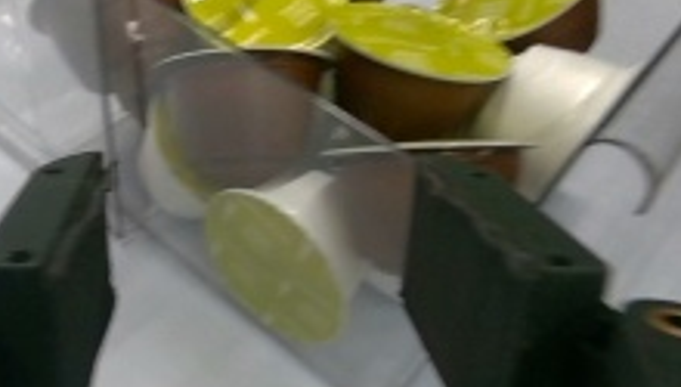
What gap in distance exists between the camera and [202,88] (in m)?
0.17

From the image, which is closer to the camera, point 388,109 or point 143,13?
point 143,13

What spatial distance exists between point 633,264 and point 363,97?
0.450 feet

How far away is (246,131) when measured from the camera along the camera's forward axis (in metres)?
0.17

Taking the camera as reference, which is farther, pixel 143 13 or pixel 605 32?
pixel 605 32

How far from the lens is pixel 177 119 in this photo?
0.596ft

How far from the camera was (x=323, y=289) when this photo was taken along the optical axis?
7.26 inches

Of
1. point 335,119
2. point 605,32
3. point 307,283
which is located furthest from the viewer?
point 605,32

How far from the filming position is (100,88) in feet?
0.61

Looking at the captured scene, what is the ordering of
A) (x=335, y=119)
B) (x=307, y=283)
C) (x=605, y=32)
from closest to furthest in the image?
(x=335, y=119), (x=307, y=283), (x=605, y=32)

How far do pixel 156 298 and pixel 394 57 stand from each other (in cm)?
11.1

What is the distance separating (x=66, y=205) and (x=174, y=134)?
103 millimetres

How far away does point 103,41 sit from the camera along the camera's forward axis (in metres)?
0.17

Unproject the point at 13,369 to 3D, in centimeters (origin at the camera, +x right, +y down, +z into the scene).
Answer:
(-4.0, 2.2, 7.7)

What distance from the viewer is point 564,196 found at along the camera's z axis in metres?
0.29

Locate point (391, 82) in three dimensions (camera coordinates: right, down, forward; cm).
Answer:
(1.3, -3.0, 18.7)

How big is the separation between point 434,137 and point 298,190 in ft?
0.16

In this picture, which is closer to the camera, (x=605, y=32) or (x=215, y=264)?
(x=215, y=264)

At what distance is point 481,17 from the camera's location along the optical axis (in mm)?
225

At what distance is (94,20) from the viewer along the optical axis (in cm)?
17.0

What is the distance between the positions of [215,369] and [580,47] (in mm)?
152

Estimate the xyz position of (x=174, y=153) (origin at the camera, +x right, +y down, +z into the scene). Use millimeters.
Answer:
(-49, -12, 194)
